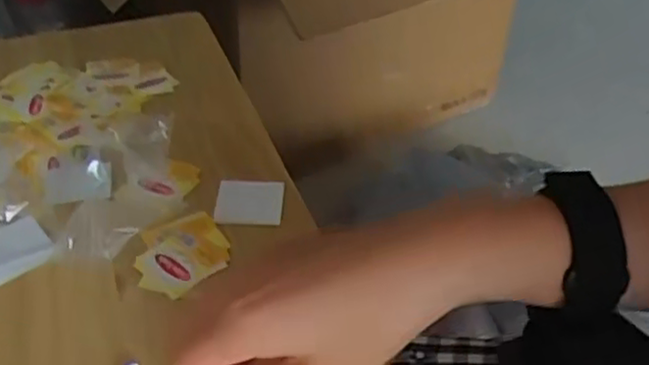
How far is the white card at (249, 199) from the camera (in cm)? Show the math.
Edges: (215, 202), (283, 204)
Actual size ≈ 4.5 cm
Size in the image = √((283 - 215)² + (204 - 202)²) = 68 px
Focal length ≈ 690 px
Depth = focal length · actual size / size in the image = 690 · 4.5 / 68 = 45.7 cm
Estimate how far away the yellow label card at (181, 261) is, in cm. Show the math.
Edges: (138, 286), (222, 232)
Actual size ≈ 6.0 cm
Size in the image = √((222 - 138)² + (286 - 232)²) = 100 px
Depth = focal length · actual size / size in the image = 690 · 6.0 / 100 = 41.4 cm
